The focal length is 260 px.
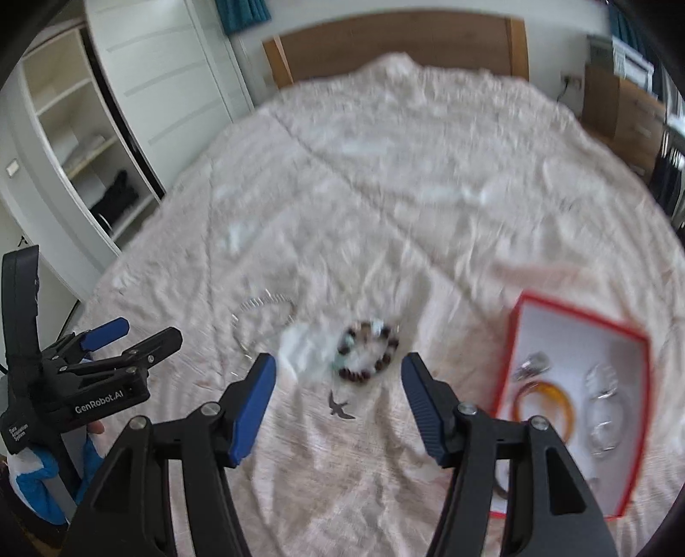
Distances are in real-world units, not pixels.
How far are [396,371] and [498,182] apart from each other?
1.242 feet

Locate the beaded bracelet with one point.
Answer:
(368,352)

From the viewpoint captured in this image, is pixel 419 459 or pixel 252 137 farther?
pixel 252 137

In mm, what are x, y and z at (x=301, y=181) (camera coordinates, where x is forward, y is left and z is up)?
(491, 76, 214)

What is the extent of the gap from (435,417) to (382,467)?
0.156m

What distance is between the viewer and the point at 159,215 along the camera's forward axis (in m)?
0.672

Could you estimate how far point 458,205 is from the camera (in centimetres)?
35.2

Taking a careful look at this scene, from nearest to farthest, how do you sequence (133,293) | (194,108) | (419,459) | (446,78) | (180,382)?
(419,459) < (180,382) < (133,293) < (446,78) < (194,108)

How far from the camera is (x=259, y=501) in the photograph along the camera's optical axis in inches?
7.27

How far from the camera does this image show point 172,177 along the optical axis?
3.322ft

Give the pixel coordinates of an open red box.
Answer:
(637, 338)

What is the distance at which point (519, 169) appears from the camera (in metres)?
0.399

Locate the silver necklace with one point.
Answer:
[256, 312]

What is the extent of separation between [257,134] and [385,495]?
3.382 ft

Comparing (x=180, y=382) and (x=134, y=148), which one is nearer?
(x=180, y=382)

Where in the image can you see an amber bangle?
(553, 396)

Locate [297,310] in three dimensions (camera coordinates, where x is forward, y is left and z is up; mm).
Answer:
(303, 49, -26)

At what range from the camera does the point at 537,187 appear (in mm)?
357

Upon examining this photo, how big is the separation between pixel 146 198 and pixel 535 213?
1.454m

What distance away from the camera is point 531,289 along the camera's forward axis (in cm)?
24.5

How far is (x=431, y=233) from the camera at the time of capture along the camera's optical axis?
327 millimetres
